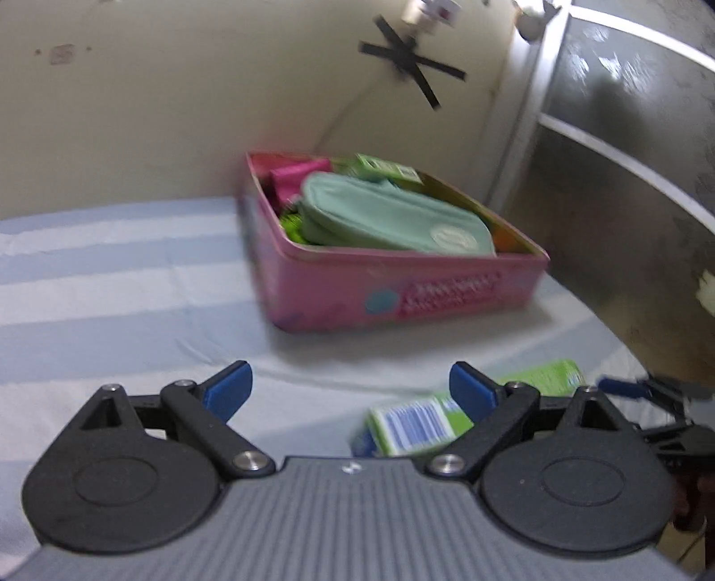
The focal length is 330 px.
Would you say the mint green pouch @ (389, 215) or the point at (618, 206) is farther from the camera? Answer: The point at (618, 206)
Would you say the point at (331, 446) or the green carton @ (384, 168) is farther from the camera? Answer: The green carton @ (384, 168)
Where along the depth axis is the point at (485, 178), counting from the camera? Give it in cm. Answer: 62.7 cm
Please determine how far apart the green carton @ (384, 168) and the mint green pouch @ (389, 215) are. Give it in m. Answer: 0.099 m
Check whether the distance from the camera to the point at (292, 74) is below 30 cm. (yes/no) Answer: No
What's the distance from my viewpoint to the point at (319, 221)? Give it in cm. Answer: 29.1 cm
